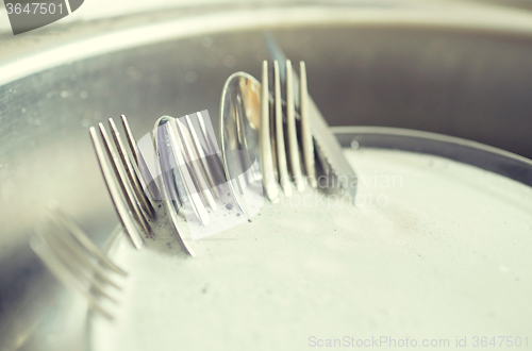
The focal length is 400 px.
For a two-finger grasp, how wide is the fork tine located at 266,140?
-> 0.004 metres.
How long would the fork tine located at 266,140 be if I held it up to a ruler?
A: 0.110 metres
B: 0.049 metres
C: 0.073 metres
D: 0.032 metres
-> B
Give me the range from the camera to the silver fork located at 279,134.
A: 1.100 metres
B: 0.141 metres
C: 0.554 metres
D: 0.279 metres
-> B
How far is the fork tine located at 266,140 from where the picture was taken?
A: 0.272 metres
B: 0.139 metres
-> B
